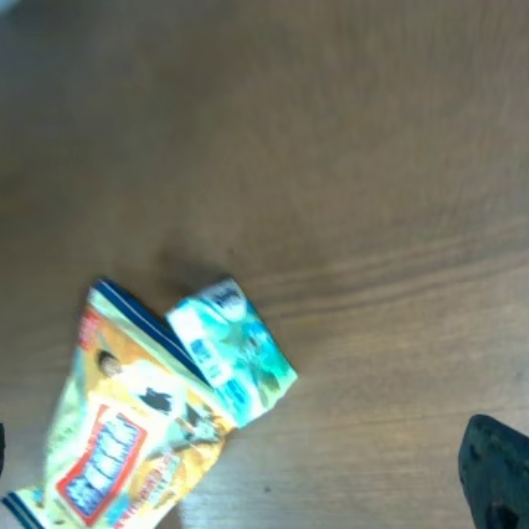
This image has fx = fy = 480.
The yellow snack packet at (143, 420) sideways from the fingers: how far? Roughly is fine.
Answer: left: 6 cm
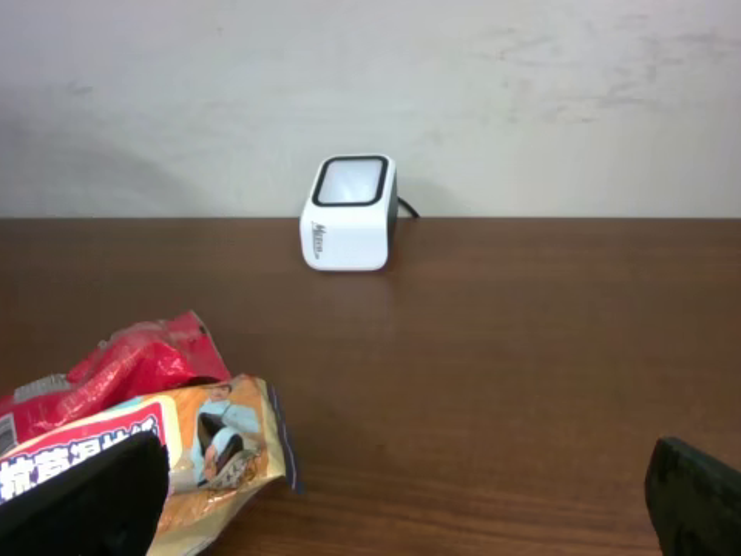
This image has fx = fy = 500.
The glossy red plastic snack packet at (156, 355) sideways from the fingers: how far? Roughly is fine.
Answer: left: 17 cm
